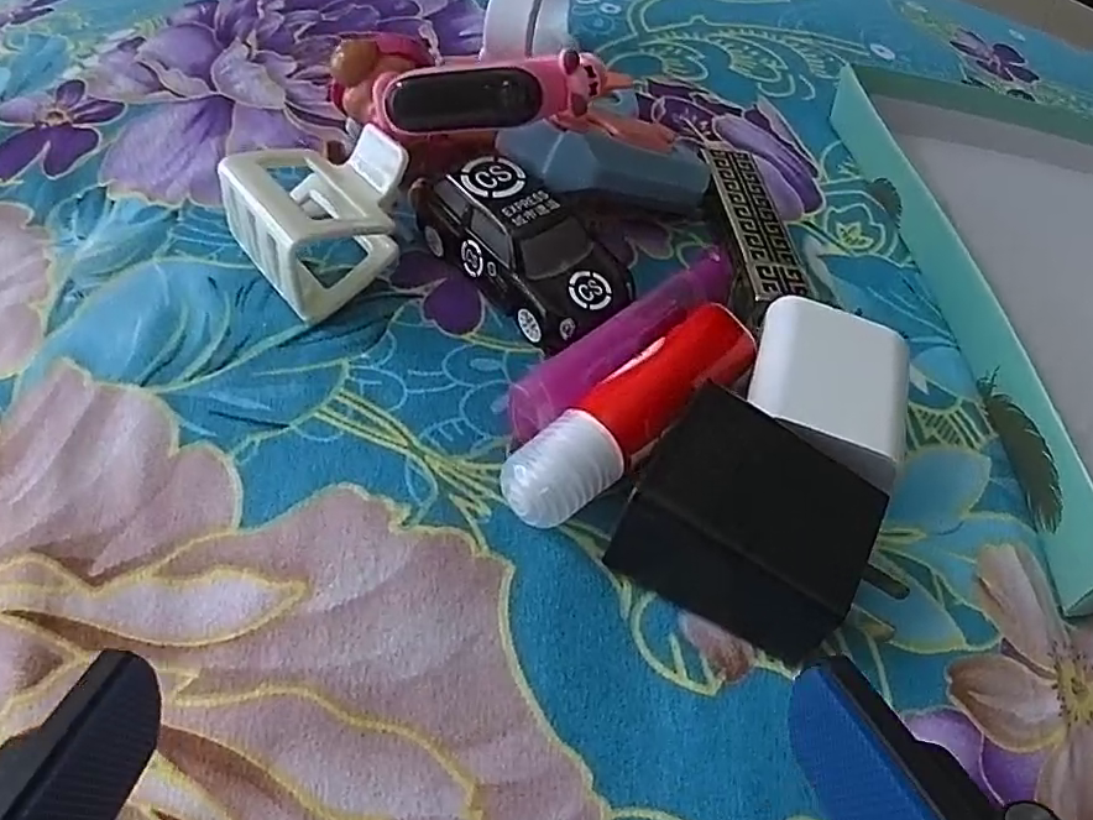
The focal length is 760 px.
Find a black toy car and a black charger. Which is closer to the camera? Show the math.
Black toy car: pixel (534, 250), depth ≈ 19.7 cm
Black charger: pixel (746, 521), depth ≈ 14.4 cm
Compare the depths: 14.4 < 19.7
Closer to the camera: black charger
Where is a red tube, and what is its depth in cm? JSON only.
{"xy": [628, 414], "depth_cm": 16.9}
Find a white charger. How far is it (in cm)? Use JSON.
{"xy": [832, 367], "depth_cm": 17.1}
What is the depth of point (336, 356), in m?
0.200
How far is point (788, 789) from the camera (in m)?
0.135
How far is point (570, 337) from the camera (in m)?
0.197
